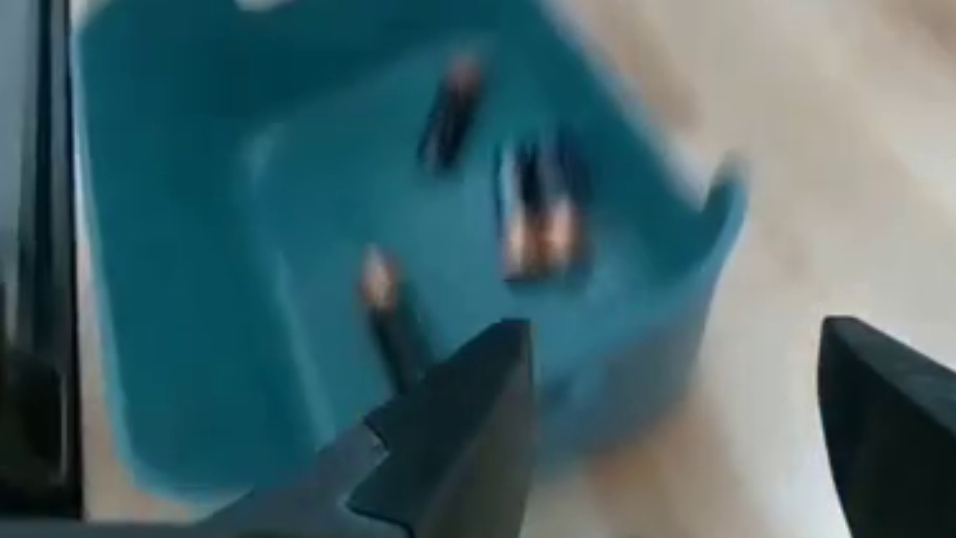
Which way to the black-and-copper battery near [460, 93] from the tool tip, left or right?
Left.

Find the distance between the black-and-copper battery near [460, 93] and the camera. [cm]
About 31.4 centimetres.

